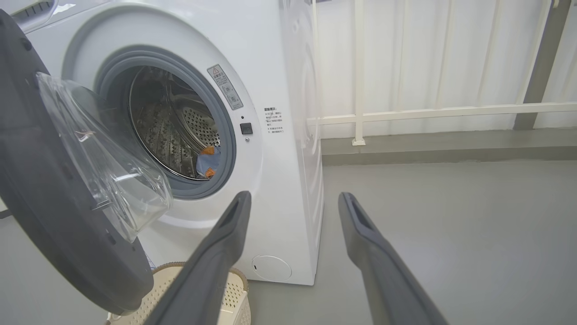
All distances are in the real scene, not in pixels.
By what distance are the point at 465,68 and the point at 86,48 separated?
4.460ft

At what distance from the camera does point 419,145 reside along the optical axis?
108.1cm

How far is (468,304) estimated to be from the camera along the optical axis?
0.48 meters

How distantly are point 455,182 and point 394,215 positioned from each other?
341 millimetres

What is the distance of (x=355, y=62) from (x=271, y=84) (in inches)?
33.68

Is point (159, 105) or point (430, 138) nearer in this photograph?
point (159, 105)

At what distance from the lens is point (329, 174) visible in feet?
3.54

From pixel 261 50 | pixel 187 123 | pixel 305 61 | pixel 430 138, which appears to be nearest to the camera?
pixel 261 50

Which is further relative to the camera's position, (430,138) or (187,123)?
(430,138)

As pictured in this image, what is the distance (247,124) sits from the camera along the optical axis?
0.41 meters

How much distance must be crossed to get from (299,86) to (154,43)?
0.27m

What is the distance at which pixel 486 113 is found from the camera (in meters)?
1.00

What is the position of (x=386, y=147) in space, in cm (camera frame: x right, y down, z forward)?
(50.0, -7.2, 109.7)

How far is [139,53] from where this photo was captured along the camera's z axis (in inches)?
15.18

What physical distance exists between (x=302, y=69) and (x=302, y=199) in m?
0.27

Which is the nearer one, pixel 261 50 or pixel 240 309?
pixel 261 50

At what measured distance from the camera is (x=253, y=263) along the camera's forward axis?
561 millimetres

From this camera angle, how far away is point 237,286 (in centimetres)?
49.4

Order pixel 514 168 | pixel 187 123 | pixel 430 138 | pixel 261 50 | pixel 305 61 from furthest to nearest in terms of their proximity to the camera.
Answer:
pixel 430 138
pixel 514 168
pixel 187 123
pixel 305 61
pixel 261 50

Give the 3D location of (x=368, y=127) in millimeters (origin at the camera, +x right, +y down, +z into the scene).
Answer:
(456, -196, 1223)

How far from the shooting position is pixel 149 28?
1.187 ft

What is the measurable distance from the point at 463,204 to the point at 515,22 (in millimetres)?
819

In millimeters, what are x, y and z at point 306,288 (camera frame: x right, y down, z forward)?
(52, 334, 574)
